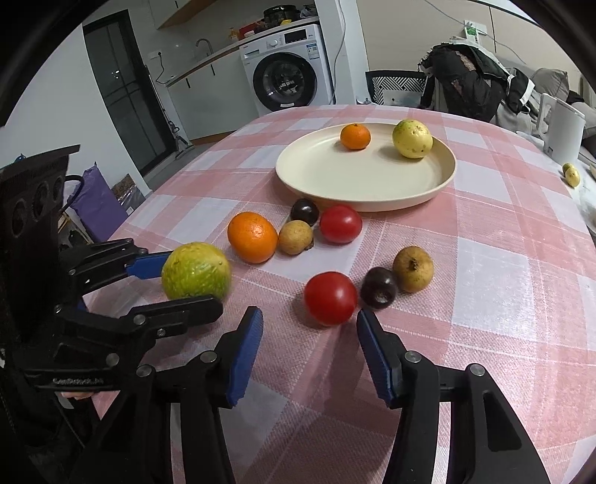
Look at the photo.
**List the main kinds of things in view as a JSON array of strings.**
["small orange citrus fruits", "red tomatoes", "yellow-green round fruits", "small brown round fruits", "small dark round fruits", "plate", "checked tablecloth", "washing machine", "mug", "purple bag", "black gripper jaws"]

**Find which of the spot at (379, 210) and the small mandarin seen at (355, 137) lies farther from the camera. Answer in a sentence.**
I'd go with the small mandarin seen at (355, 137).

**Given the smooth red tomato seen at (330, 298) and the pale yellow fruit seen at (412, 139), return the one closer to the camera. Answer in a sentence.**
That would be the smooth red tomato.

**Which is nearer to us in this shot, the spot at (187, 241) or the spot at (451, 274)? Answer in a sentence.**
That would be the spot at (451, 274).

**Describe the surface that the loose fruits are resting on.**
They are on a table covered with a pink and white checked cloth.

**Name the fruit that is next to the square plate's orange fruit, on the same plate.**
A yellow-green round fruit, but the plate is round.

